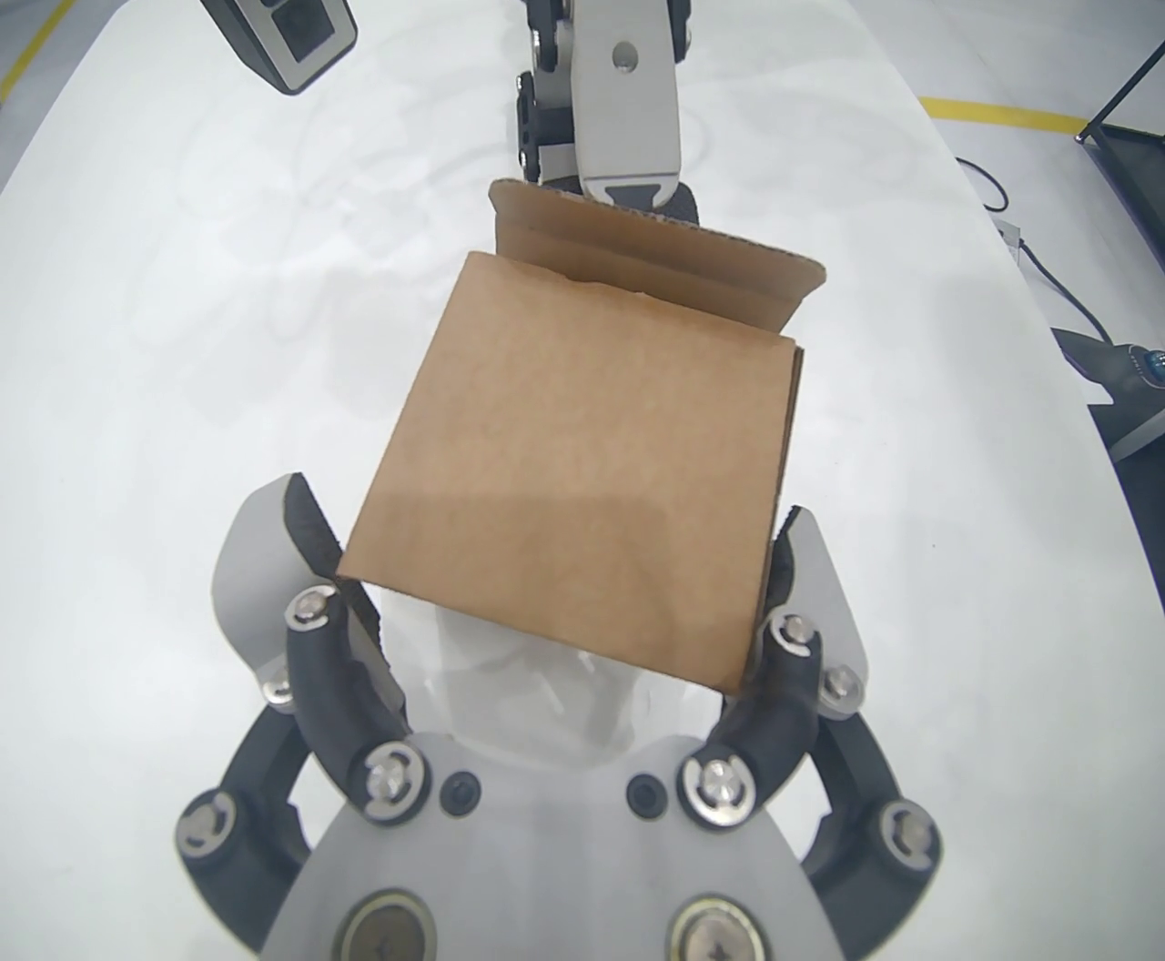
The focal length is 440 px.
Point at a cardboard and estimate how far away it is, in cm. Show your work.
Position in the image: (580, 471)
Endpoints: (537, 634), (662, 219)
Span in the image = sqrt((662 - 537)^2 + (634 - 219)^2) = 433 px
True span: about 8.8 cm
Depth = focal length * true span / span in the image = 440 * 8.8 / 433 = 8.9 cm
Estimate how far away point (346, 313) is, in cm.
19.6
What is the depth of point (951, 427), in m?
0.192
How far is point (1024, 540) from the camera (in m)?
0.176
